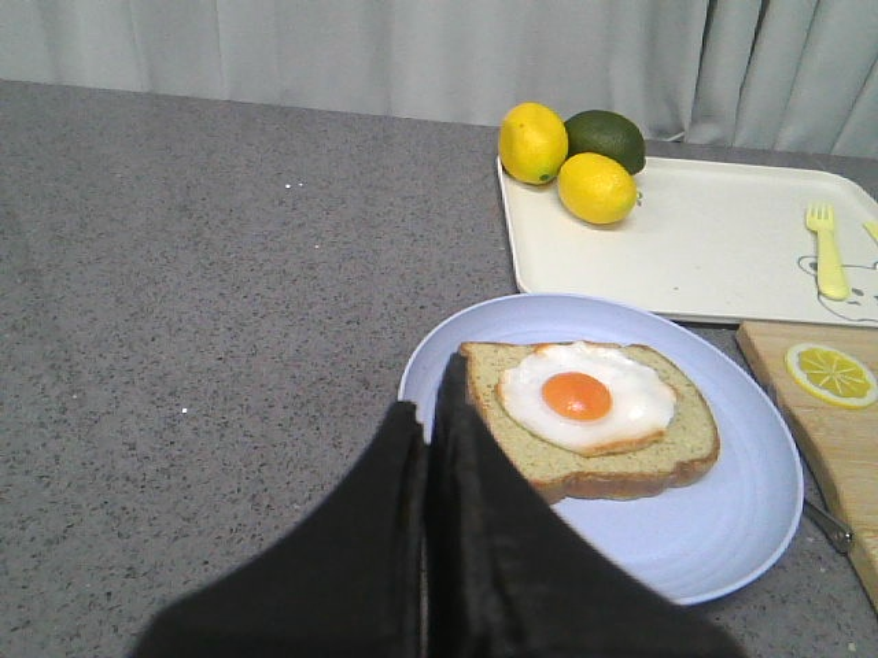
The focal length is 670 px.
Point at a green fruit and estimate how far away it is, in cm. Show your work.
Pixel: (608, 133)
Edge pixels: (565, 127), (644, 148)
Size in pixels = sqrt((644 - 565)^2 + (148 - 127)^2) = 82 px
True size: about 7.6 cm
Distance = focal length * true size / size in pixels = 670 * 7.6 / 82 = 62.1 cm
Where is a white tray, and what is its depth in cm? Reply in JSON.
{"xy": [715, 247], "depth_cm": 60.3}
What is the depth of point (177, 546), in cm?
33.3
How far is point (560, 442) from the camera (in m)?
0.371
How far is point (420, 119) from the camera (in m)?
0.775
